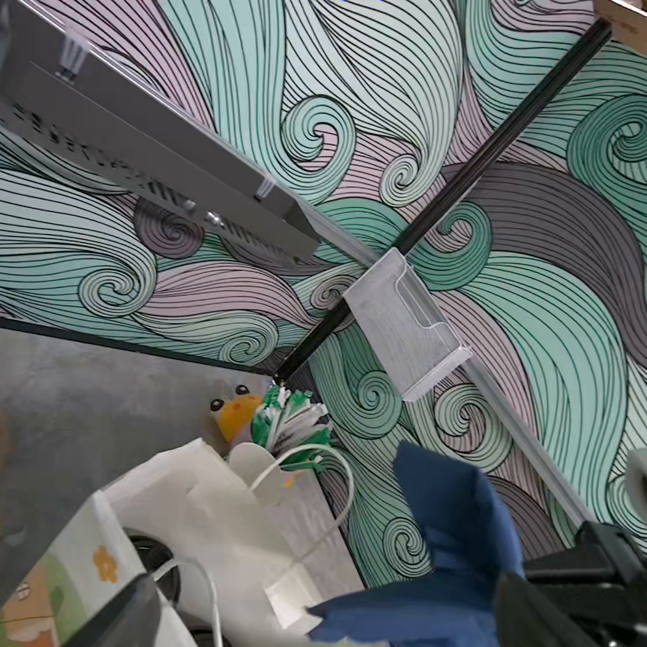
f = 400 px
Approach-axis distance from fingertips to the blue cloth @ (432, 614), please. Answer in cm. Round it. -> 7 cm
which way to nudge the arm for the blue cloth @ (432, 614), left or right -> right
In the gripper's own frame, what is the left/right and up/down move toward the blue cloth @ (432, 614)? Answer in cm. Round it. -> right: 6 cm, then down: 11 cm
